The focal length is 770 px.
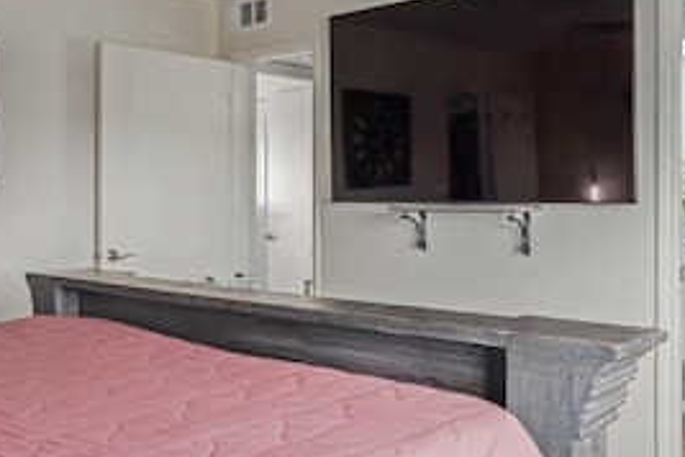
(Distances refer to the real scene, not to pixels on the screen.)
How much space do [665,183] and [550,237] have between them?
21.4 inches

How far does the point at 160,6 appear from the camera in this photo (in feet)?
14.5

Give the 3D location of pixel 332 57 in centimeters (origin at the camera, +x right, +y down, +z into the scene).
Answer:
(-3, -83, 377)

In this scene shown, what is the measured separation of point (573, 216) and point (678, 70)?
71 cm

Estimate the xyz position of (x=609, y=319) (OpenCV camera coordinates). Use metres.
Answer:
(1.07, 0.36, 2.98)

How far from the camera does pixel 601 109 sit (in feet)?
9.14

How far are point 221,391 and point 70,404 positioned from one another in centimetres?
27

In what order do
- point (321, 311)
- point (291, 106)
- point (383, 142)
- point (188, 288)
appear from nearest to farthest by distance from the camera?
point (321, 311), point (188, 288), point (383, 142), point (291, 106)

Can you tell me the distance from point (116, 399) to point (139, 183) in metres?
2.74

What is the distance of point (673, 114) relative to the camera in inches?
108

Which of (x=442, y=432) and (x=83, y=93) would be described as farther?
(x=83, y=93)

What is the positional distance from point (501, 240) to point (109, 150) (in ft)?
6.65

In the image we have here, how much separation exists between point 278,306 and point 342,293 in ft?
6.93

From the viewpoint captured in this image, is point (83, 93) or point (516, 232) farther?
point (83, 93)

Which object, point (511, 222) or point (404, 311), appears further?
point (511, 222)

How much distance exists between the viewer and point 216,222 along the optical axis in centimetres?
450

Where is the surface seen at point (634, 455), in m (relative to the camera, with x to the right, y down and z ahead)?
(1.14, 0.88, 2.93)

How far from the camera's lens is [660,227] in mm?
2797

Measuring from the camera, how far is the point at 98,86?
405cm

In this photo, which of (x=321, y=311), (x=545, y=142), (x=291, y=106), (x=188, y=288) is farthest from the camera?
(x=291, y=106)

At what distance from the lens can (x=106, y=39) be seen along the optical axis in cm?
418

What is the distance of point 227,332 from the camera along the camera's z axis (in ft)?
7.04

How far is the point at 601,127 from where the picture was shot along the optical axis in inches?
110
